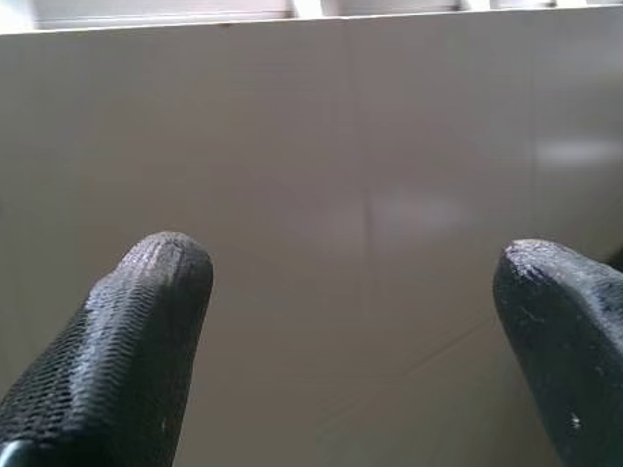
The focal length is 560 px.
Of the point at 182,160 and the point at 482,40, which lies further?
the point at 482,40

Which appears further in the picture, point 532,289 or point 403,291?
point 403,291

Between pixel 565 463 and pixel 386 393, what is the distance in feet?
1.044

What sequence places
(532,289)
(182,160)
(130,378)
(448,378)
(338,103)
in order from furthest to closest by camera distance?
(448,378)
(338,103)
(182,160)
(532,289)
(130,378)

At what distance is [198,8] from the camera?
0.345m

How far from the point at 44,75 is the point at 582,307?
217mm

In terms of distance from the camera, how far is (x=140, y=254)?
8.5 cm

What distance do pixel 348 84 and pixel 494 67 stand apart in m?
0.152

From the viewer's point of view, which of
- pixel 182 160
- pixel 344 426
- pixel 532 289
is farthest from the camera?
pixel 344 426

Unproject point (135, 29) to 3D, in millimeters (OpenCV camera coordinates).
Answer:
(-77, -89, 237)

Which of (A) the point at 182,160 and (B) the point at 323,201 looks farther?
(B) the point at 323,201

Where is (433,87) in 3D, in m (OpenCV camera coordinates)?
(0.082, -0.098, 0.367)

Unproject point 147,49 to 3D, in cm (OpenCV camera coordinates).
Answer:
(-7.3, -8.2, 24.2)

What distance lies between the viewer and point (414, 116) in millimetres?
360

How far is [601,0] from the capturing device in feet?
2.232

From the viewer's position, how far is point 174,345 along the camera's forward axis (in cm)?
8.0

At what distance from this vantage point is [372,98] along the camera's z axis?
33.3 centimetres

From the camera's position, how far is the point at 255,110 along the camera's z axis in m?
0.283

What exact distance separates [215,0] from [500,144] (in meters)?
0.238

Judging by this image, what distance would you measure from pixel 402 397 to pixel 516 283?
0.329 meters

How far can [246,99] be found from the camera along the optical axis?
27.8 cm

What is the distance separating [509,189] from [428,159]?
108 millimetres

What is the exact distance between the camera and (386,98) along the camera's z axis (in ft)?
1.119
